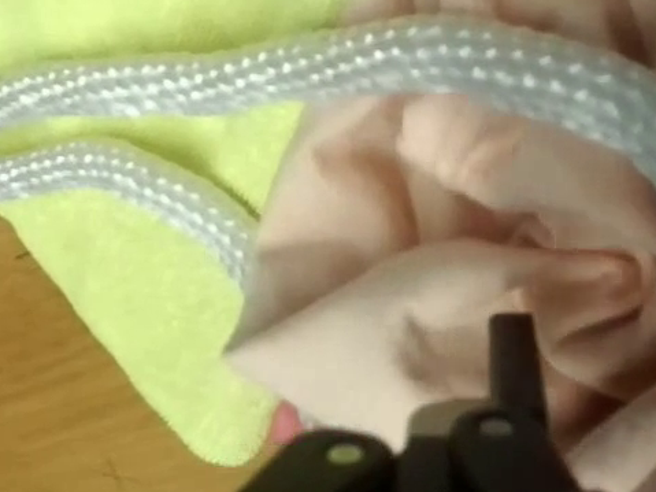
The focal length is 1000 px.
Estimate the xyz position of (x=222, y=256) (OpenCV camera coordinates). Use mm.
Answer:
(-25, 3, 249)

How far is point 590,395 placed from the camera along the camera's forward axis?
0.576 ft

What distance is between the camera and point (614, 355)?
17.0 cm

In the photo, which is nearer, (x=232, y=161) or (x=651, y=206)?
(x=651, y=206)

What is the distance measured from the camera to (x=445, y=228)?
0.199 m

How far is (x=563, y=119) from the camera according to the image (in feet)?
0.497

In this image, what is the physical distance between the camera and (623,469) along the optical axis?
0.153 m

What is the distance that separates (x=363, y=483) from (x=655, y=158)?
6.3 cm

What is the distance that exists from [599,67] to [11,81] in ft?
0.576

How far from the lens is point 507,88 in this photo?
0.158m

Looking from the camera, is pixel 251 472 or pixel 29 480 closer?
pixel 251 472

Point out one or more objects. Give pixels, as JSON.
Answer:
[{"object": "white braided rope", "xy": [441, 59]}]

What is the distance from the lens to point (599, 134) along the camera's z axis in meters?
0.146

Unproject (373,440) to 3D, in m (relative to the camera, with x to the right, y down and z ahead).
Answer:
(0.006, 0.024, 0.123)

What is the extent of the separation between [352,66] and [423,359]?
5.5 centimetres

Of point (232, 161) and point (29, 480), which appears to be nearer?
point (232, 161)

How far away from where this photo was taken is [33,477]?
0.427 meters

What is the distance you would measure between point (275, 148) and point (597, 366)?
0.097 metres
